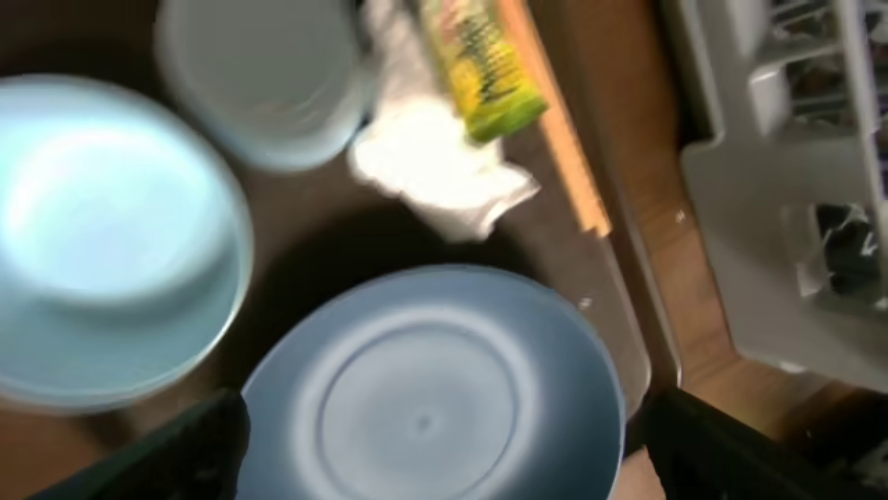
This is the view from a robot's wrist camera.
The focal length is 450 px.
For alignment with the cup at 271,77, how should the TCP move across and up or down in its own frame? To center the cup at 271,77 on the tool axis, the gripper moves 0.054 meters left and 0.059 meters up.
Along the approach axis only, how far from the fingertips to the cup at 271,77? In the pointing direction, the distance still to close between the jaws and the cup at 271,77 is 0.078 meters.
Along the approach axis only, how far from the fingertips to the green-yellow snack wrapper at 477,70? In the pointing direction, the distance still to close between the jaws and the green-yellow snack wrapper at 477,70 is 0.166 meters.
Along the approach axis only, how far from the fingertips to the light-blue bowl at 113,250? In the pointing direction, the distance still to close between the jaws and the light-blue bowl at 113,250 is 0.116 meters.
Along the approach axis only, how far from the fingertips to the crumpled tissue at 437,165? In the pointing direction, the distance still to close between the jaws and the crumpled tissue at 437,165 is 0.152 meters.
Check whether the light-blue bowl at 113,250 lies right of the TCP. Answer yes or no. no
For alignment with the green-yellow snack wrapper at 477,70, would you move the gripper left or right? The green-yellow snack wrapper at 477,70 lies to the gripper's right.
